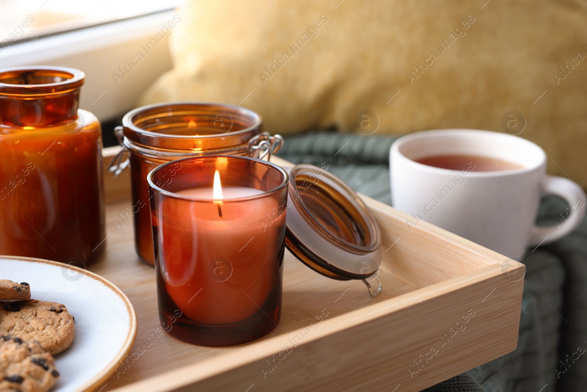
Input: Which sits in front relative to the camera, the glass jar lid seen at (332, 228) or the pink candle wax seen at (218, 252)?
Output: pink candle wax
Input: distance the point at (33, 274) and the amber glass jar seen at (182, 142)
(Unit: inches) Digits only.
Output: 4.4
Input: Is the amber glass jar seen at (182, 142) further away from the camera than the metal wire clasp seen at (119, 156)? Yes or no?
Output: no
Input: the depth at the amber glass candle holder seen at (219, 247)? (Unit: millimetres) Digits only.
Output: 408
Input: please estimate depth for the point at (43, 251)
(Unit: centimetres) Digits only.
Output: 49.0
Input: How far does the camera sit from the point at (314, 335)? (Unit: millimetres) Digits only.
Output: 382
